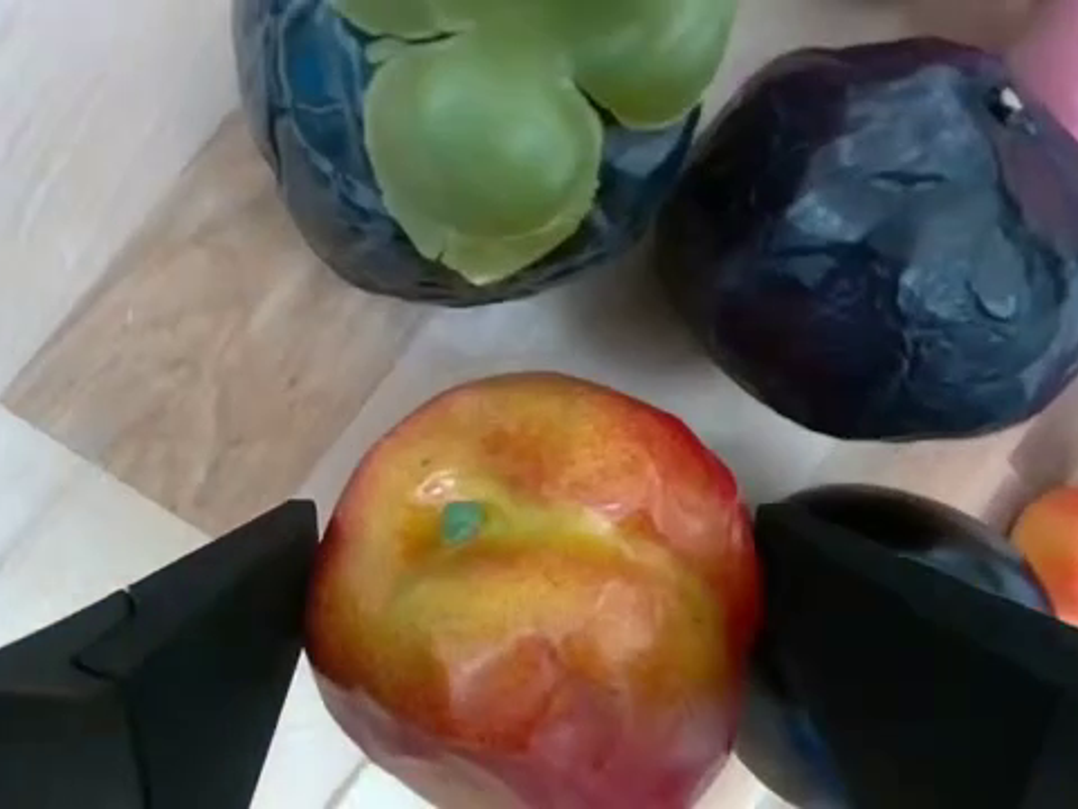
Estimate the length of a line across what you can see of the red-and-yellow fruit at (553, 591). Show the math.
Physical size ≈ 5.5 cm
Edge pixels: (313, 591), (755, 591)
Size in the image = 755 - 313 = 442 px
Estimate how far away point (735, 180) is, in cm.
10.2
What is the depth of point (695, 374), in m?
0.14
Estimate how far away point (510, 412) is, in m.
0.09
